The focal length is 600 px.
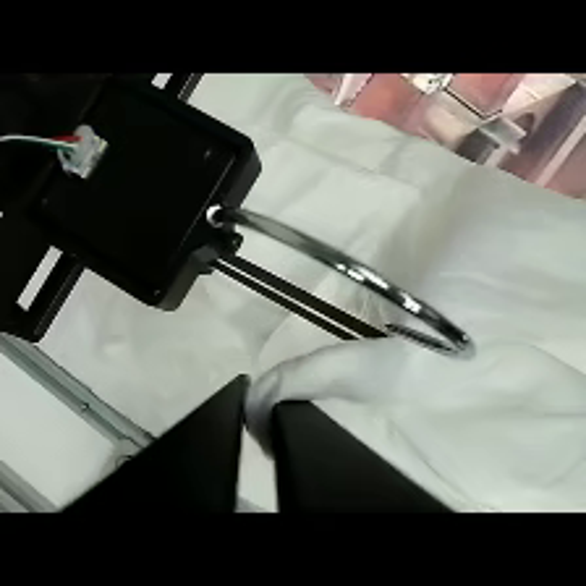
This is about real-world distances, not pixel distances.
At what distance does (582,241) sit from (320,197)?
0.16 metres

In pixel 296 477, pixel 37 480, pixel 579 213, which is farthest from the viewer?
pixel 37 480

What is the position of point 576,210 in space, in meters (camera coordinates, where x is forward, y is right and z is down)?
(0.351, 0.188, -0.067)

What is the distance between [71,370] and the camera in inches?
19.35

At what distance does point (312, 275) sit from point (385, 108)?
11.5cm

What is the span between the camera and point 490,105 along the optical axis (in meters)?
0.36

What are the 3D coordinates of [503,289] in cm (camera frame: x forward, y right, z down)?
(35.0, 14.5, -2.1)

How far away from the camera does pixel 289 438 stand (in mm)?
132

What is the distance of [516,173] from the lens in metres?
0.36

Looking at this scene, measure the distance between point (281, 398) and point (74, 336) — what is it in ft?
1.20

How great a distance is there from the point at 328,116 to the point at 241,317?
149 mm

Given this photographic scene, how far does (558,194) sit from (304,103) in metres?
0.16

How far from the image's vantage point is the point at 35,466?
0.53 metres

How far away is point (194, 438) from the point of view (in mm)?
125

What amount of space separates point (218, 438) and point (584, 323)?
29.4 cm

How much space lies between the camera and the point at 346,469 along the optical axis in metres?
0.12

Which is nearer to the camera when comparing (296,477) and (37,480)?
(296,477)

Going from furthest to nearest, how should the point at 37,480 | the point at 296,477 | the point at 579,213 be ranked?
the point at 37,480 > the point at 579,213 > the point at 296,477

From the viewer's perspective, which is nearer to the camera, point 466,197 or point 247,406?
point 247,406

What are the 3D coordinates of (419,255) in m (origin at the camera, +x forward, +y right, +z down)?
(0.373, 0.103, -0.044)

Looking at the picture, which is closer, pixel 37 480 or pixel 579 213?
pixel 579 213

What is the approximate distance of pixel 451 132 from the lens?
1.201 ft

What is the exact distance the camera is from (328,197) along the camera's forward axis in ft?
1.30
